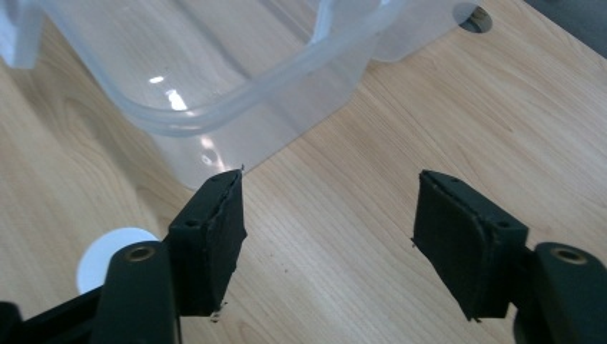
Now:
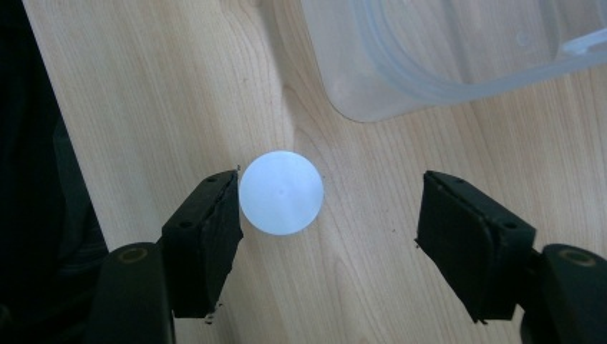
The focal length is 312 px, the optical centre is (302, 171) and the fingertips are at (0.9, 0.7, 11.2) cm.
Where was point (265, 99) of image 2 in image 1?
[122, 205]
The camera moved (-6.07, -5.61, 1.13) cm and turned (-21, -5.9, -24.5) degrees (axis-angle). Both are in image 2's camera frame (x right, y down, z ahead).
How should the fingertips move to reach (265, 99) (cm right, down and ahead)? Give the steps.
In image 1: (122, 205)
Lens distortion: small
Without the rotation = (122, 205) rotated by (21, 5.9, 24.5) degrees = (178, 19)
Parallax in x = 178 − 265 = -87 px
Pixels from centre = 178 − 302 = -124 px
Depth = (focal length × move right − pixels from centre × move ahead) ÷ parallax = (312 × (-6.07) − (-124) × 1.13) ÷ (-87) = (-1893.84 − (-140.12)) ÷ (-87) = -1753.72 ÷ (-87) = 20.2 cm
Right of the camera = (x − centre x) × depth ÷ focal length = (265 − 302) × 20.2 ÷ 312 = -2.4 cm
Down from the camera = (y − centre y) × depth ÷ focal length = (99 − 171) × 20.2 ÷ 312 = -4.7 cm
Offset = (right, down, depth) − fingertips = (-2.4, -4.7, 20.2) − (0.9, 0.7, 11.2) = (-3.3, -5.4, 9.0) cm
Would the fingertips close on that exact spot? no
